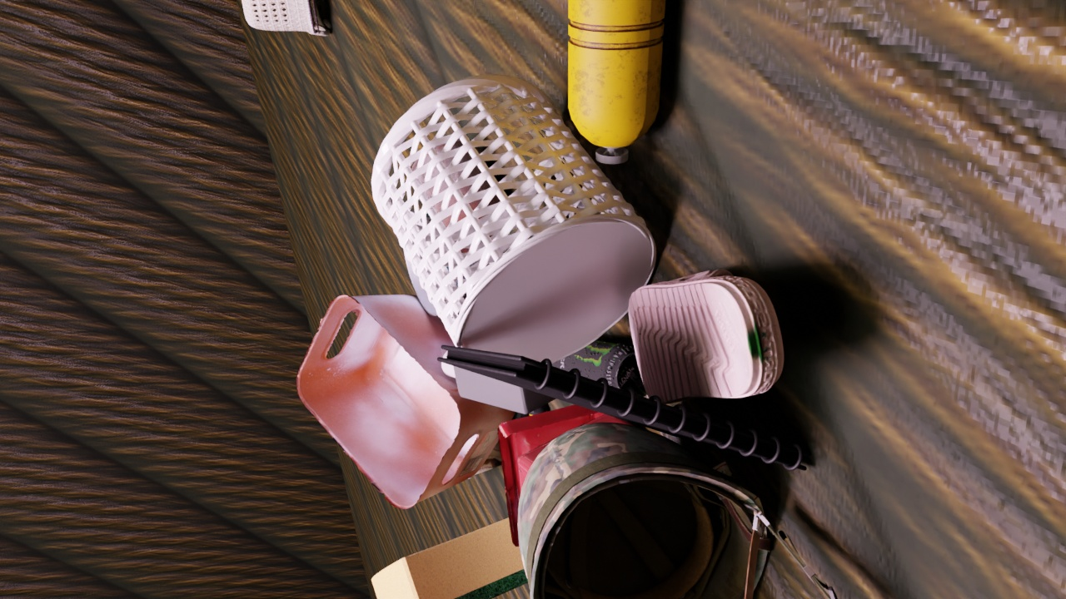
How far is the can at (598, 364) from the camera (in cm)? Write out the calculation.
Edges: (554, 363), (644, 390)
Physical size: about 9.0 cm
Apparent size = sqrt((644 - 554)^2 + (390 - 363)^2) = 94 px
Focal length: about 760 px
Distance = focal length * physical size / apparent size = 760 * 9.0 / 94 = 72.8 cm
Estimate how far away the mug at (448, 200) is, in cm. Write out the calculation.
Edges: (435, 129), (435, 256)
Physical size: about 15.2 cm
Apparent size = 256 - 129 = 127 px
Distance = focal length * physical size / apparent size = 760 * 15.2 / 127 = 91.0 cm
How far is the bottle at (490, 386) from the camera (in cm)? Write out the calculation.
Edges: (441, 368), (551, 398)
Physical size: about 13.0 cm
Apparent size = sqrt((551 - 441)^2 + (398 - 368)^2) = 114 px
Distance = focal length * physical size / apparent size = 760 * 13.0 / 114 = 86.7 cm
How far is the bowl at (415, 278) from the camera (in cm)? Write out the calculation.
Edges: (462, 214), (435, 316)
Physical size: about 14.3 cm
Apparent size = sqrt((462 - 435)^2 + (316 - 214)^2) = 106 px
Distance = focal length * physical size / apparent size = 760 * 14.3 / 106 = 102.5 cm
